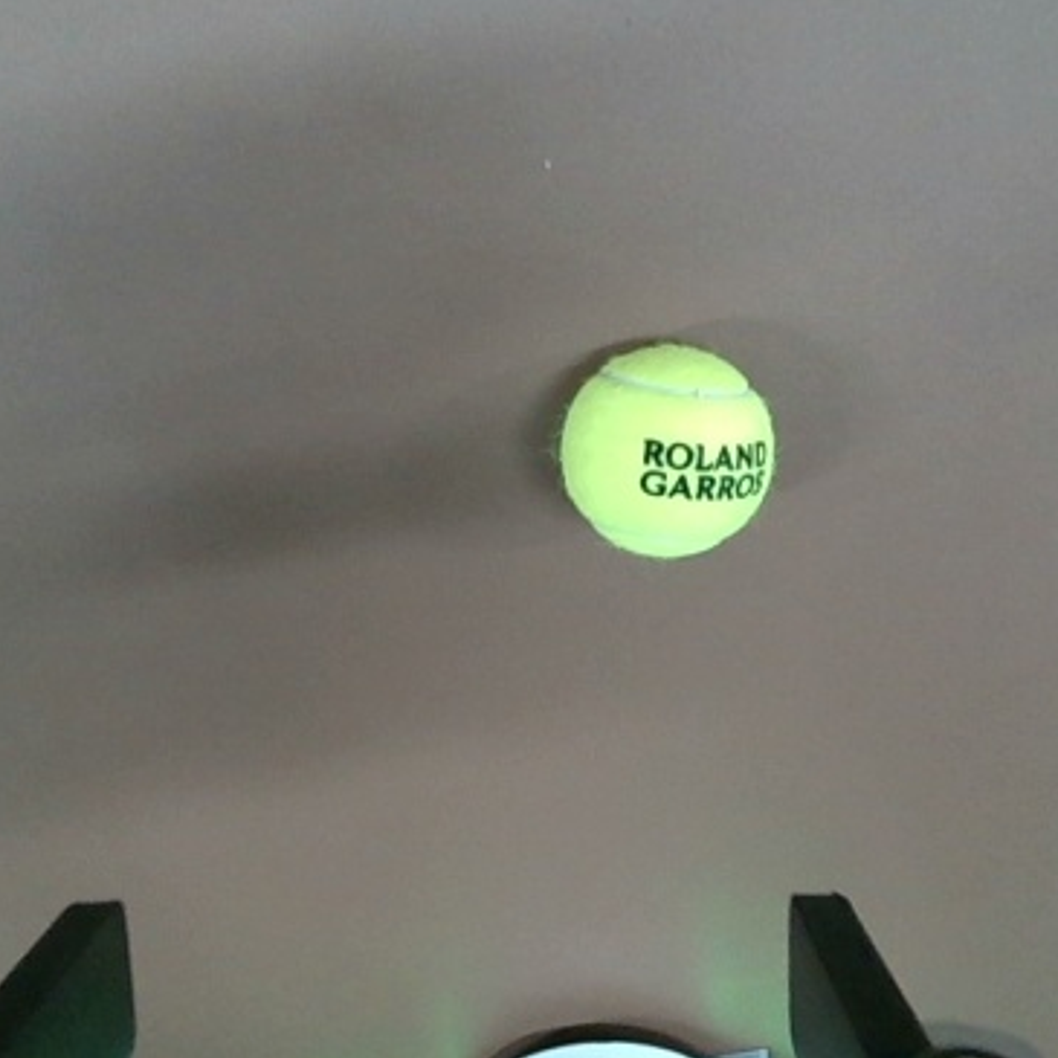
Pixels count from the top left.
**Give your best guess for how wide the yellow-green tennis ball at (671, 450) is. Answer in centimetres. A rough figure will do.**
7 centimetres

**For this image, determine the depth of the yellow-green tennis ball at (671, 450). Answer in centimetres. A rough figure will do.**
33 centimetres

